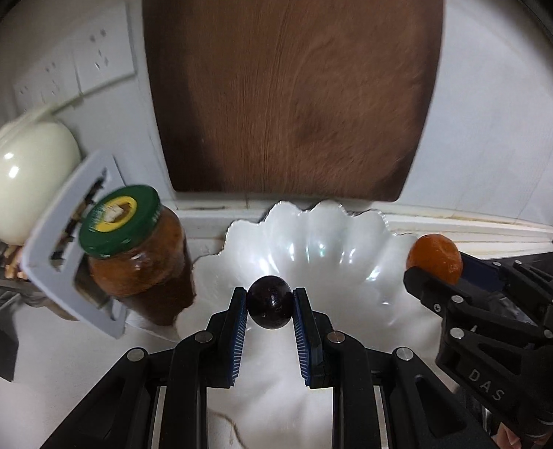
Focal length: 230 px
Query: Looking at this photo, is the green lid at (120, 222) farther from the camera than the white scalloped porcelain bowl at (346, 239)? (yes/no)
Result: no
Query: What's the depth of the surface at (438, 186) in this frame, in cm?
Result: about 26.9 cm
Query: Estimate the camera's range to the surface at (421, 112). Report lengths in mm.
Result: about 170 mm
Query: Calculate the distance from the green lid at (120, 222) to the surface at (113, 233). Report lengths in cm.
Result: about 1.2 cm
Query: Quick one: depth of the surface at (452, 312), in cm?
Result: about 8.1 cm
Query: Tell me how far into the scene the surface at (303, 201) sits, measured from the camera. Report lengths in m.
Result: about 0.288 m
